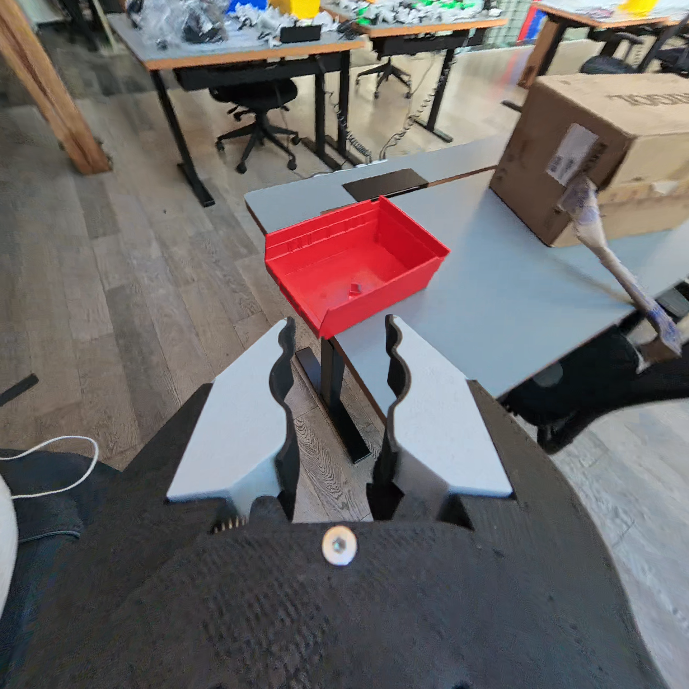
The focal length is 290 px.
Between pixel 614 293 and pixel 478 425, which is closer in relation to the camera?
pixel 478 425

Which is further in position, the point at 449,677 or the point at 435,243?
the point at 435,243

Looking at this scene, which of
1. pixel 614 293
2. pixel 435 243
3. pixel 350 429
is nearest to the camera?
pixel 435 243

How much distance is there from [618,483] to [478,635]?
5.442 ft

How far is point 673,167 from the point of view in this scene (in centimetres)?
60.3

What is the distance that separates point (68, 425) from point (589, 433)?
2.18 metres

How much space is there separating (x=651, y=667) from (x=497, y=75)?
5673 millimetres

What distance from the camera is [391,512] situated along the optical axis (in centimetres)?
62.3

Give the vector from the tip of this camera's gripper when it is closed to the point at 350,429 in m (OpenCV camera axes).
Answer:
(0.026, 0.361, 1.038)

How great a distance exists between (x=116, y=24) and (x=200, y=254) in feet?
3.88

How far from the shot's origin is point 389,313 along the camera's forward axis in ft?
1.93

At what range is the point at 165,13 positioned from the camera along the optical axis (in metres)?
1.30

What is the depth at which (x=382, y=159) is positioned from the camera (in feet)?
7.71

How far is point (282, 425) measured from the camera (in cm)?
7.8

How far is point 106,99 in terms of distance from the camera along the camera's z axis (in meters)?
2.74

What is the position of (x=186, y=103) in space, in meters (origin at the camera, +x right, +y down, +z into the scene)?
(-1.535, -2.338, 2.800)

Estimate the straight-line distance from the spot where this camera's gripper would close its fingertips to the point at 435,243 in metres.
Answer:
0.49

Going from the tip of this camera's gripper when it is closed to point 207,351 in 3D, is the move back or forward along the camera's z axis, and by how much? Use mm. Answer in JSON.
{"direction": "forward", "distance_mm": 1212}

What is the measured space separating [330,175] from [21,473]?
951 mm

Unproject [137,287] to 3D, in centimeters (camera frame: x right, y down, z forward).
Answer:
(-110.2, -30.5, 154.1)

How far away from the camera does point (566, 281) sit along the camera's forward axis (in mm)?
676

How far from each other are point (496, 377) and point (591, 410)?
1.023 feet

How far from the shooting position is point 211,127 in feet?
8.40

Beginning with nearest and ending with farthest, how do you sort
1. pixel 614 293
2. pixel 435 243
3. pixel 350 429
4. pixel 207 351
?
pixel 435 243 < pixel 614 293 < pixel 350 429 < pixel 207 351

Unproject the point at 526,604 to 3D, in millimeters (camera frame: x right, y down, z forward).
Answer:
(27, 39, 43)

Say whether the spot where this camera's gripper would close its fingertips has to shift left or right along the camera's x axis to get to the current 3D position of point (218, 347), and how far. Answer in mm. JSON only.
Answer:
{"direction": "left", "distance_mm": 601}
